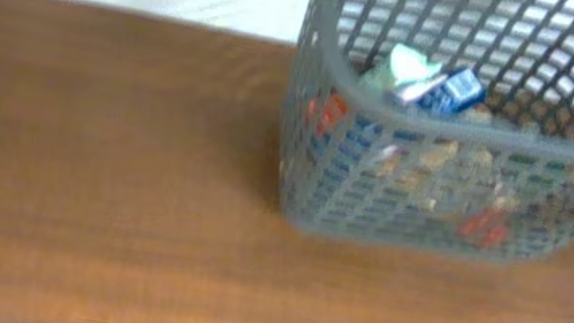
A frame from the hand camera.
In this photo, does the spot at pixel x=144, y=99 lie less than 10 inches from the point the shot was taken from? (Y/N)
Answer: N
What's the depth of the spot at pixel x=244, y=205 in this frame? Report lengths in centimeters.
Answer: 66.0 centimeters
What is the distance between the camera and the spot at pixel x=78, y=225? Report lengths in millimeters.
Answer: 573 millimeters
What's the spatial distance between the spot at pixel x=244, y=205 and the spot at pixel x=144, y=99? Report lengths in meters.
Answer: 0.206 meters
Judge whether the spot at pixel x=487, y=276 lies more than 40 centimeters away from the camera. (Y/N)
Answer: Y
